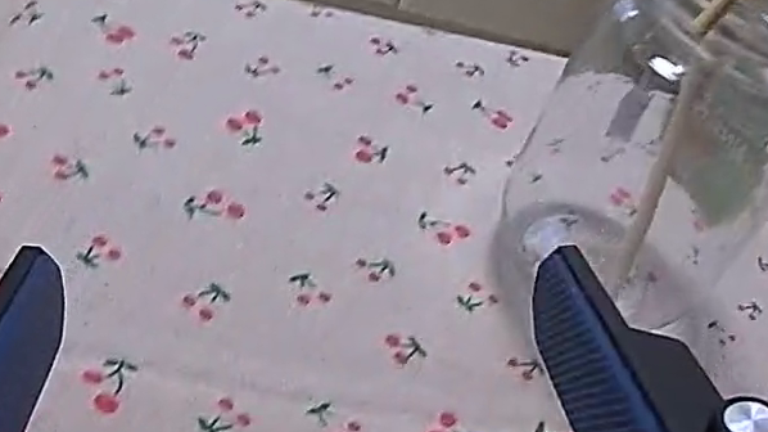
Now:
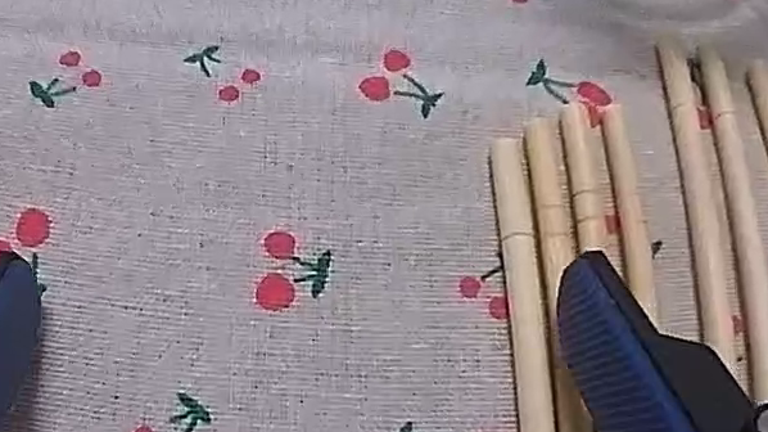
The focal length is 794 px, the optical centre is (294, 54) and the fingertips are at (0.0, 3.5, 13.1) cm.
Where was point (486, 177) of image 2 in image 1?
out of view
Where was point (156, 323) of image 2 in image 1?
out of view
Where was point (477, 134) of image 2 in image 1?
out of view
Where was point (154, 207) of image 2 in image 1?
out of view
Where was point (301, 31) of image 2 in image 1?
[384, 396]
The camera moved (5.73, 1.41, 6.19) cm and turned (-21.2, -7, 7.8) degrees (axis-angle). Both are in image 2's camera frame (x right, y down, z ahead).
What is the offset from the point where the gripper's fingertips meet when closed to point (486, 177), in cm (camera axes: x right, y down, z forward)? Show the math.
Same point in image 1: out of view, so can't triangulate
Depth: about 14.2 cm
Right of the camera: about 3.6 cm
Down from the camera: about 2.3 cm
From the fingertips = (right, down, depth) - fingertips = (3.6, 2.3, 14.2) - (0.0, 3.5, 13.1) = (3.6, -1.2, 1.1) cm
Between the fingers? maybe
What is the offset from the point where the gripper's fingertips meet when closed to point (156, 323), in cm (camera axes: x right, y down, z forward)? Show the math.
Same point in image 1: out of view, so can't triangulate
Depth: about 12.2 cm
Right of the camera: about -2.2 cm
Down from the camera: about 4.4 cm
From the fingertips = (right, down, depth) - fingertips = (-2.2, 4.4, 12.2) - (0.0, 3.5, 13.1) = (-2.2, 0.9, -0.9) cm
Between the fingers? maybe
